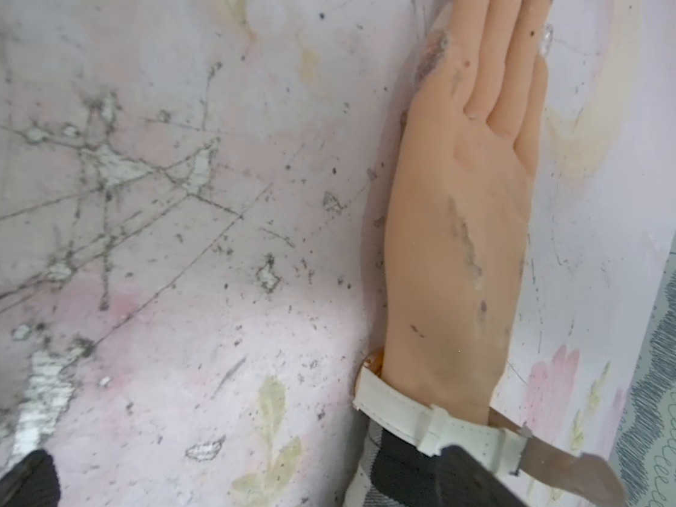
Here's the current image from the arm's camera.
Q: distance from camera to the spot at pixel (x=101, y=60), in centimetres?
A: About 9.3 centimetres from the camera.
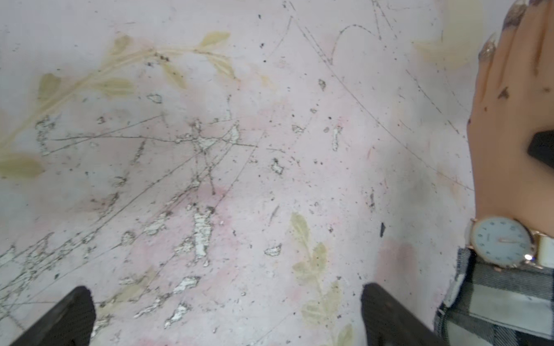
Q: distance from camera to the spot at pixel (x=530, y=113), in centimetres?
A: About 22.4 centimetres from the camera.
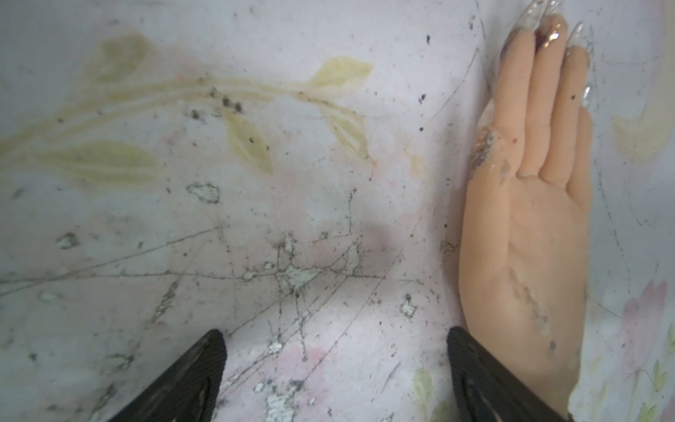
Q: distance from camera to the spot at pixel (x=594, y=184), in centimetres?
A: About 18.7 centimetres from the camera.
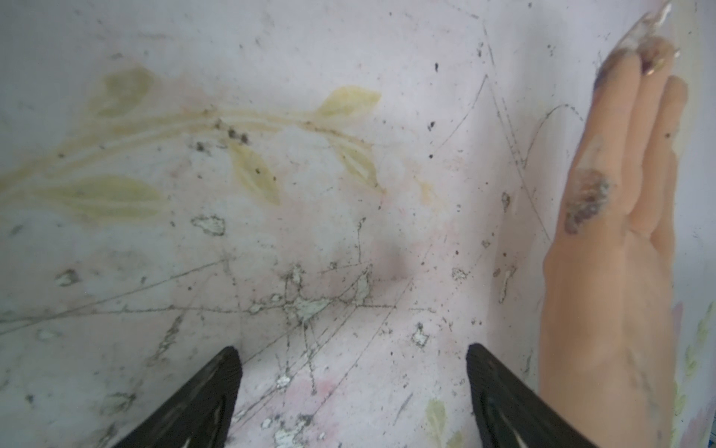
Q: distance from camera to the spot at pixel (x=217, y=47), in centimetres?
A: About 8.2 centimetres from the camera.
